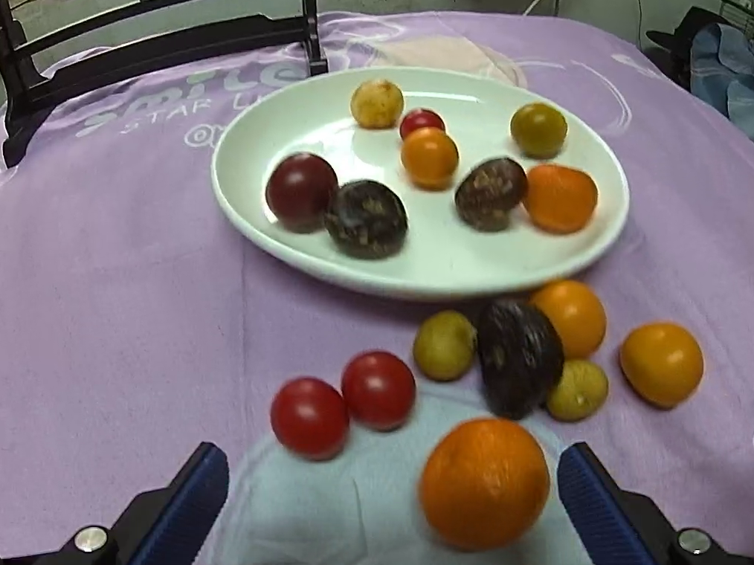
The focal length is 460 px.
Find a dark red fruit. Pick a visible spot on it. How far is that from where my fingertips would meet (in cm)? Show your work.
Where the fingertips would meet: at (389, 439), depth ≈ 13.1 cm
Dark red fruit: at (302, 186), depth ≈ 22.0 cm
Forward = object depth − fingertip depth = 22.0 − 13.1 = 8.9 cm
Right of the fingertips ≈ -4.4 cm
Down from the fingertips ≈ -10.2 cm
Total distance = √(forward² + right² + down²) = √(8.9² + (-4.4)² + (-10.2)²) = 14.2 cm
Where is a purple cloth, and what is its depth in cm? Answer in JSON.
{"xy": [71, 317], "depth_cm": 21.0}
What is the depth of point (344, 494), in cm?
16.4
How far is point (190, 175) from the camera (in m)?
0.28
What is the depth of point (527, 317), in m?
0.17
